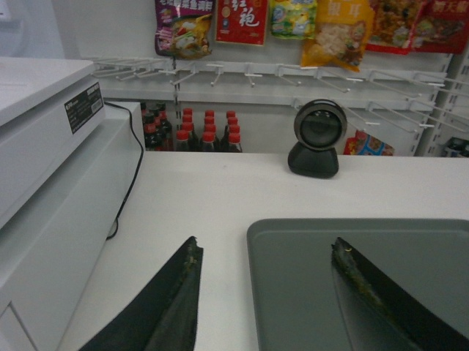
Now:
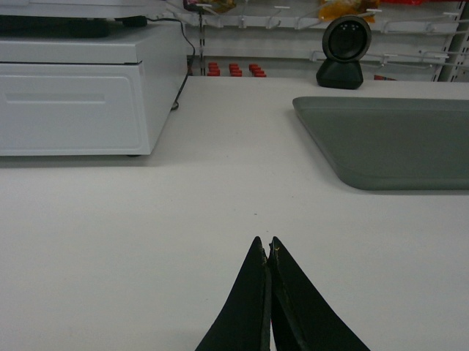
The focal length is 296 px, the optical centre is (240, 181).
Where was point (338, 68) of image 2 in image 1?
[310, 156]
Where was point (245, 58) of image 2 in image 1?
[223, 103]
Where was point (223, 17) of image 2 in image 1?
[198, 63]
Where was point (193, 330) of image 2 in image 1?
out of view
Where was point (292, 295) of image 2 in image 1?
on the gripper
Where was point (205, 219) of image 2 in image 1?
out of view
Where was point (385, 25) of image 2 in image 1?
[370, 74]
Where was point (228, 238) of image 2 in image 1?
out of view
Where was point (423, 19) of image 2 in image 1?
[410, 67]
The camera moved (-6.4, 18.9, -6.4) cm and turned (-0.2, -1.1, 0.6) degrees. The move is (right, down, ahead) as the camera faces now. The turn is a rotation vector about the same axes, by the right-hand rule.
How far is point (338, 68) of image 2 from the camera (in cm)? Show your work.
Match in image 1: (310, 156)
Lens distortion: small
Corrected for the turn = (310, 156) rotated by (0.2, 1.1, -0.6) degrees = (316, 154)
Parallax in y = 154 - 68 = 86 px
Pixels from centre = 154 - 181 = -27 px
Depth = (focal length * move down - pixels from centre * move ahead) / parallax = (296 * 18.9 - (-27) * (-6.4)) / 86 = (5594.4 - 172.8) / 86 = 5421.6 / 86 = 63.0 cm
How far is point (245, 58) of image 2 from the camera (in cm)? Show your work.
Match in image 1: (223, 103)
Lens distortion: small
Corrected for the turn = (223, 103) rotated by (0.2, 1.1, -0.6) degrees = (228, 102)
Parallax in y = 102 - 58 = 44 px
Pixels from centre = 102 - 181 = -79 px
Depth = (focal length * move down - pixels from centre * move ahead) / parallax = (296 * 18.9 - (-79) * (-6.4)) / 44 = (5594.4 - 505.6) / 44 = 5088.8 / 44 = 115.7 cm
